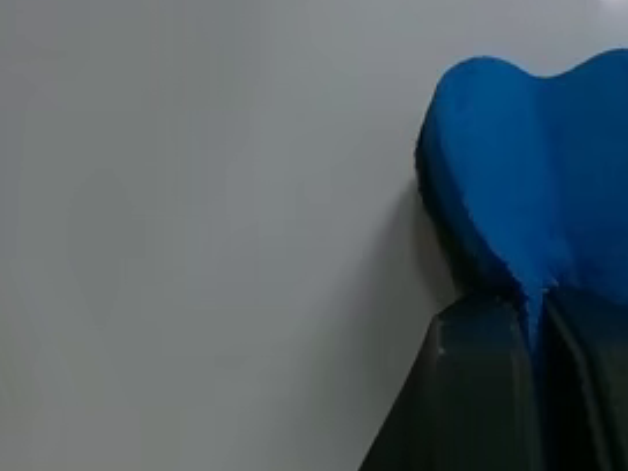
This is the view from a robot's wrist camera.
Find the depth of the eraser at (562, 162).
The camera is 109 mm from the eraser at (562, 162).
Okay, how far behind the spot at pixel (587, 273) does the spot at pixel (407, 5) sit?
It's 32 mm farther away.
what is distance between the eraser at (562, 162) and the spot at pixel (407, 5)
41 mm
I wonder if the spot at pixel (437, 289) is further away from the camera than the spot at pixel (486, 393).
Yep.
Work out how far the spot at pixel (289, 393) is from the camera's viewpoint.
Looks like 117 mm.
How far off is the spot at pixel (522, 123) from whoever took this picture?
Roughly 111 mm from the viewpoint.
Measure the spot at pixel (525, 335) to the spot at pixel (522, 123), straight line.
Roughly 31 mm in a straight line.
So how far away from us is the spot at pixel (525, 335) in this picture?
It's roughly 93 mm from the lens.
